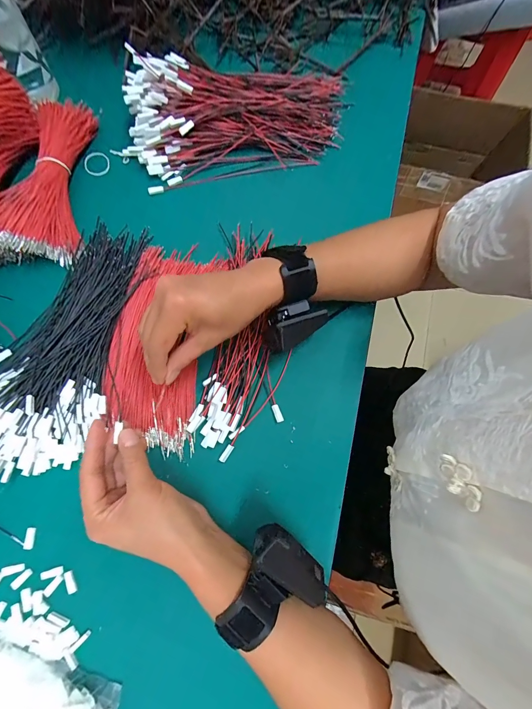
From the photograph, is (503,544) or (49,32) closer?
(503,544)

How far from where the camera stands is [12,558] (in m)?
0.262

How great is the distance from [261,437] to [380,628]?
576 millimetres

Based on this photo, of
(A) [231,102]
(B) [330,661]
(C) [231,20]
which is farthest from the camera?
(C) [231,20]

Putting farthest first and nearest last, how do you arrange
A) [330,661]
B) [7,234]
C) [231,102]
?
[231,102], [7,234], [330,661]

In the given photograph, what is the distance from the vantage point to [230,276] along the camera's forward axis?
27.9 centimetres

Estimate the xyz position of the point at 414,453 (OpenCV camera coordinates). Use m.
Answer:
(0.129, 0.090, 0.266)

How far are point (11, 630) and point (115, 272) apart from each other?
0.375 metres

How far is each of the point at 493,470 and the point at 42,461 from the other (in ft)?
1.273

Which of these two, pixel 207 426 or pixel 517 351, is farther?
pixel 207 426

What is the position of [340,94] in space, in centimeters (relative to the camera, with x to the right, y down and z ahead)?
(9.3, -32.8, 44.5)

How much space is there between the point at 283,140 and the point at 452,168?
1230mm

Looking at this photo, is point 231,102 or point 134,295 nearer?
point 134,295

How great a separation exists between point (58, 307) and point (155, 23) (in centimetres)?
40.8

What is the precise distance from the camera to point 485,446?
0.205 meters

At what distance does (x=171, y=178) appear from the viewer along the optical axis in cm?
42.3

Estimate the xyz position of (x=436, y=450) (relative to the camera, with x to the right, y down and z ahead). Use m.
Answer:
(0.135, 0.080, 0.243)

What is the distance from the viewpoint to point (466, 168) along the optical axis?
1.364 metres

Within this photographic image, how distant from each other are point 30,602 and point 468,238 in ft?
1.706

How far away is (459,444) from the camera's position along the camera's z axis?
8.73 inches

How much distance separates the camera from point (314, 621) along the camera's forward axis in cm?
23.5

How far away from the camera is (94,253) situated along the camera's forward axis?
37.3 centimetres

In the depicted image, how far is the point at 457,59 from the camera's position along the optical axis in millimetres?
1442
